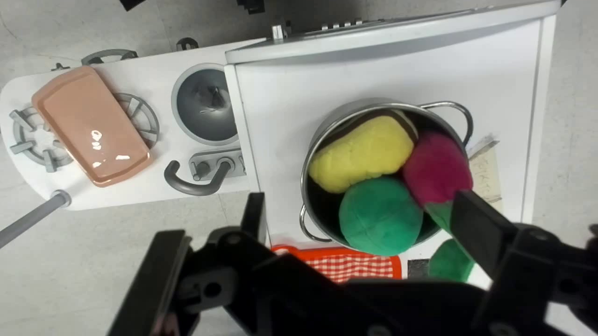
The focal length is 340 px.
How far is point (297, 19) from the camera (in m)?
1.012
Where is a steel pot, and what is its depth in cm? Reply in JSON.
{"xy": [320, 206], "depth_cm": 27.7}
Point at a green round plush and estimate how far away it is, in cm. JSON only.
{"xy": [380, 213], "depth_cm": 23.7}
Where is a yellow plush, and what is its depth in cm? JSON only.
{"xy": [368, 152], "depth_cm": 24.1}
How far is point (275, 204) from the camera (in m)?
0.321
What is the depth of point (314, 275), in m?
0.090
